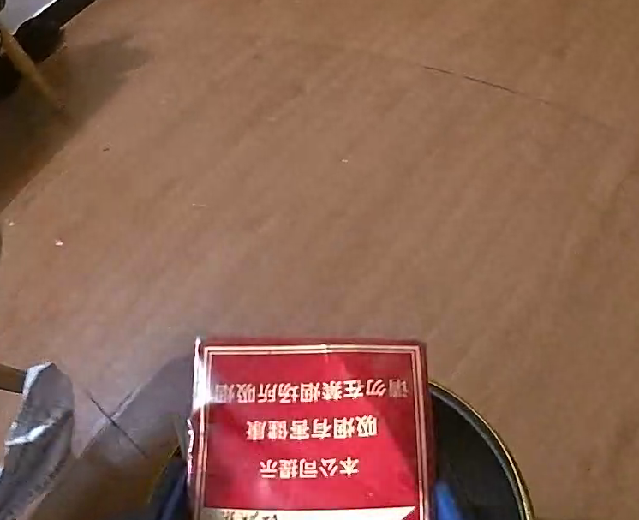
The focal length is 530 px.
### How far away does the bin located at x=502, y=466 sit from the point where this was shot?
approximately 261 mm

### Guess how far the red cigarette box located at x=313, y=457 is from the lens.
approximately 102 mm

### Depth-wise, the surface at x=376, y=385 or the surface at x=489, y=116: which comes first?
the surface at x=376, y=385

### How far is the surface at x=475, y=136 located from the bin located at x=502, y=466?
approximately 614 mm

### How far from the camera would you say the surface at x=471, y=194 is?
approximately 708 mm

